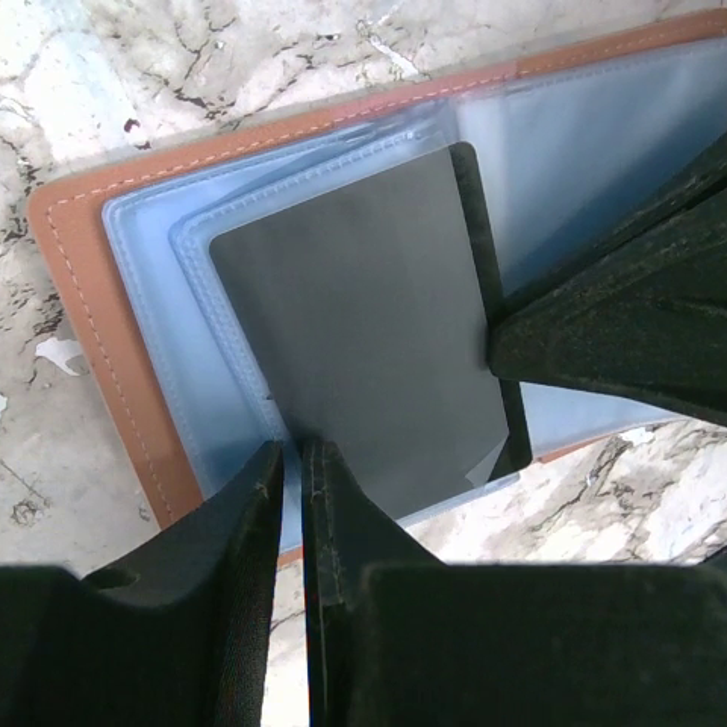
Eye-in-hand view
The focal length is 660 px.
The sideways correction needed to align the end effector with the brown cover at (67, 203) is 40 mm left.
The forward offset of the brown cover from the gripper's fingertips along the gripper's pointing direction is 19 mm.
